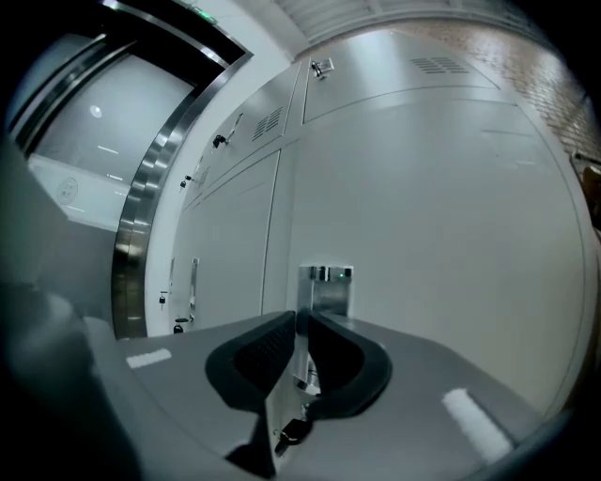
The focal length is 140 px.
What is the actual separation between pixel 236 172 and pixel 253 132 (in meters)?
0.095

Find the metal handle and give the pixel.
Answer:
[324, 287]

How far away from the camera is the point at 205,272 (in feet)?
0.710

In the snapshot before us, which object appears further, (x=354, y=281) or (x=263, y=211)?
(x=263, y=211)

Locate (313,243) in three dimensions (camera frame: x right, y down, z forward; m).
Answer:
(0.009, 0.003, 0.110)

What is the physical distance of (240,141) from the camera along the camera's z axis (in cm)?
25.8

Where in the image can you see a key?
[286, 435]

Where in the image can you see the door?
(442, 234)

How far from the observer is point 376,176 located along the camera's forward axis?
0.091 m

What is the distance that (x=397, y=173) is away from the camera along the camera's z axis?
0.083 m

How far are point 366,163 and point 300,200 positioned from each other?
6.3cm

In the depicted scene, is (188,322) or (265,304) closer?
(265,304)

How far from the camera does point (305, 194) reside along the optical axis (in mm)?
124

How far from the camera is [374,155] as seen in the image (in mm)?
94

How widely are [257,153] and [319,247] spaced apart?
0.184 metres

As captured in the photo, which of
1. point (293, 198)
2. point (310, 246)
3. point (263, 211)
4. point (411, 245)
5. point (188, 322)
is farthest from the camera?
point (188, 322)

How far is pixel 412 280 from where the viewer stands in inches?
2.67

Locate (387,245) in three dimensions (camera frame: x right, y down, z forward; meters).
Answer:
(0.053, 0.004, 0.080)

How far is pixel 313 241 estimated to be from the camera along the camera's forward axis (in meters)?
0.110

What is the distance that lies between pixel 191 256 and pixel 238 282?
223 mm
